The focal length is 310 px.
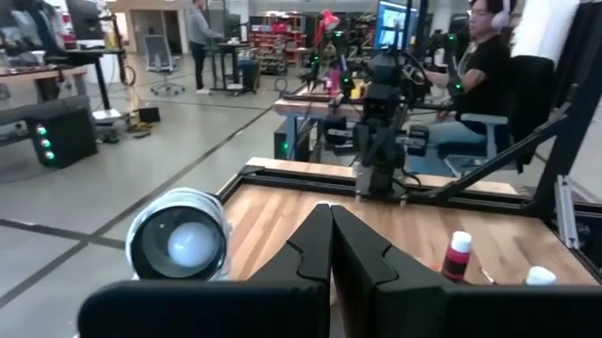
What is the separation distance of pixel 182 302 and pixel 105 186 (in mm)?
3073

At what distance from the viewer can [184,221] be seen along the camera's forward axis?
391mm

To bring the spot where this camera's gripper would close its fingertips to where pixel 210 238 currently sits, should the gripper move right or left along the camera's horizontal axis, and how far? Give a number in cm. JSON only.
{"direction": "left", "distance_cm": 13.2}

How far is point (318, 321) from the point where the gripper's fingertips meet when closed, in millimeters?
72

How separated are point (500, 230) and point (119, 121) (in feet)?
13.986

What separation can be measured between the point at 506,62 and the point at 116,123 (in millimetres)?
4052

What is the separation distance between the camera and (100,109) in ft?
13.042

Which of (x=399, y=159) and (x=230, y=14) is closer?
(x=399, y=159)

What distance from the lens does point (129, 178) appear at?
8.951ft

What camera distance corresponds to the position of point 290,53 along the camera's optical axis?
4.828 meters

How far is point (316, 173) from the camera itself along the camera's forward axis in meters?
0.887

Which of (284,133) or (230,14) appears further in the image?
(230,14)

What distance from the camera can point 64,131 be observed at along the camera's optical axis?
9.836ft

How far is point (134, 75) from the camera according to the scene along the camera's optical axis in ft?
14.986

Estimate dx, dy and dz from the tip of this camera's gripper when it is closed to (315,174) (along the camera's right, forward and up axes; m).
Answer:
(0.026, 0.763, 0.011)

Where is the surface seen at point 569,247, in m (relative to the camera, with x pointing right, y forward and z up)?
(0.530, 0.599, -0.152)

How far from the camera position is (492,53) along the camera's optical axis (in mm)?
1513

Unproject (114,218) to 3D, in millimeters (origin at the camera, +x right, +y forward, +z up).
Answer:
(-1346, 2155, -336)

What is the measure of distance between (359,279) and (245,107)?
15.512 feet

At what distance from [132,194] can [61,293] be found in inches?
41.07

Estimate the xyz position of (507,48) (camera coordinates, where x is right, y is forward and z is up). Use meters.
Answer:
(1.028, 1.515, 0.620)

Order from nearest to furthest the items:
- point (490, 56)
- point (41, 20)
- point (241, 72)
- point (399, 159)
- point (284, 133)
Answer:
point (399, 159)
point (490, 56)
point (284, 133)
point (41, 20)
point (241, 72)

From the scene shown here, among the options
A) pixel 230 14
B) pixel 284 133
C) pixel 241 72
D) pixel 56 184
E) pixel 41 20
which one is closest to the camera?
pixel 284 133

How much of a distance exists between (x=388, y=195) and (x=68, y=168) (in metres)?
3.303

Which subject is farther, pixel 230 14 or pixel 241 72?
pixel 241 72

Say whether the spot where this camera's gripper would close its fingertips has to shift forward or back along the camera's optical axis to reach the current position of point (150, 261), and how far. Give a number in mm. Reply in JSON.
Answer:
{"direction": "forward", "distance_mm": 272}

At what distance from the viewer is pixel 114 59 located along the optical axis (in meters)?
4.105
